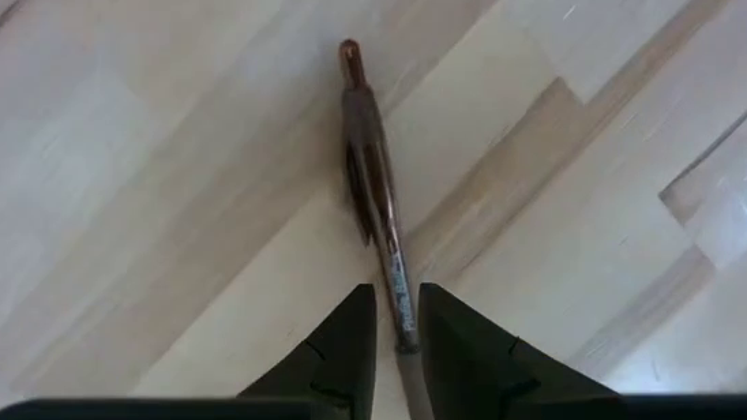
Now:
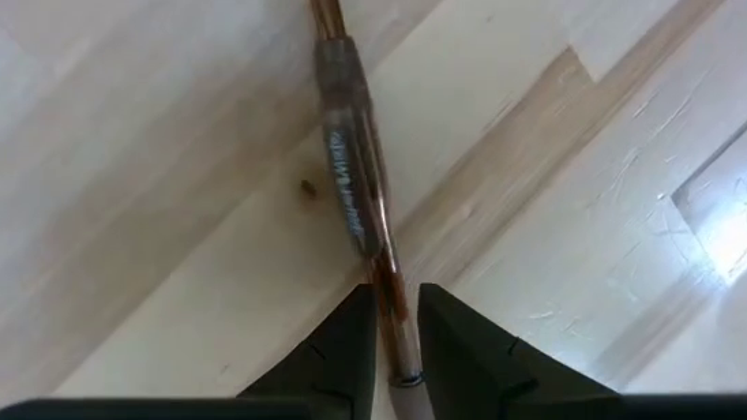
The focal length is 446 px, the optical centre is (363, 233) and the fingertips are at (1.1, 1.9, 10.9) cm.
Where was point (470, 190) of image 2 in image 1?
[480, 193]
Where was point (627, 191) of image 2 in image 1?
[618, 191]
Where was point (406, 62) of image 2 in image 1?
[424, 98]
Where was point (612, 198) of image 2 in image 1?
[605, 197]
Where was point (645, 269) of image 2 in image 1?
[638, 256]
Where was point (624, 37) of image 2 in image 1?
[608, 66]
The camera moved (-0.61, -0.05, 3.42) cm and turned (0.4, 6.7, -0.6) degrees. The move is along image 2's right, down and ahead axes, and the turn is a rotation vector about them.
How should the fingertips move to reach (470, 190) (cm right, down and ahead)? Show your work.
Match in image 1: (480, 193)
Lens distortion: small
Corrected for the turn = (480, 193) rotated by (-0.4, -6.7, 0.6) degrees = (426, 198)
Disparity in x = 426 - 470 = -44 px
Pixels from centre = 426 - 363 = 63 px
Depth = (focal length × move right - pixels from centre × move ahead) / disparity = (446 × (-0.61) - 63 × 3.42) / (-44) = (-272.06 - 215.46) / (-44) = -487.52 / (-44) = 11.1 cm
Right of the camera = (x - centre x) × depth / focal length = (470 - 363) × 11.1 / 446 = 2.7 cm
Down from the camera = (y - centre y) × depth / focal length = (190 - 233) × 11.1 / 446 = -1.1 cm
Offset = (right, down, depth) - fingertips = (2.7, -1.1, 11.1) - (1.1, 1.9, 10.9) = (1.6, -3.0, 0.2) cm
Would closing now pinch that exact spot? no
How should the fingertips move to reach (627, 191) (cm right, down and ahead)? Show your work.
Match in image 1: (618, 191)
Lens distortion: small
Corrected for the turn = (618, 191) rotated by (-0.4, -6.7, 0.6) degrees = (553, 199)
Disparity in x = 553 - 627 = -74 px
Pixels from centre = 553 - 363 = 190 px
Depth = (focal length × move right - pixels from centre × move ahead) / disparity = (446 × (-0.61) - 190 × 3.42) / (-74) = (-272.06 - 649.8) / (-74) = -921.86 / (-74) = 12.5 cm
Right of the camera = (x - centre x) × depth / focal length = (627 - 363) × 12.5 / 446 = 7.4 cm
Down from the camera = (y - centre y) × depth / focal length = (191 - 233) × 12.5 / 446 = -1.2 cm
Offset = (right, down, depth) - fingertips = (7.4, -1.2, 12.5) - (1.1, 1.9, 10.9) = (6.3, -3.1, 1.6) cm
Would closing now pinch that exact spot? no
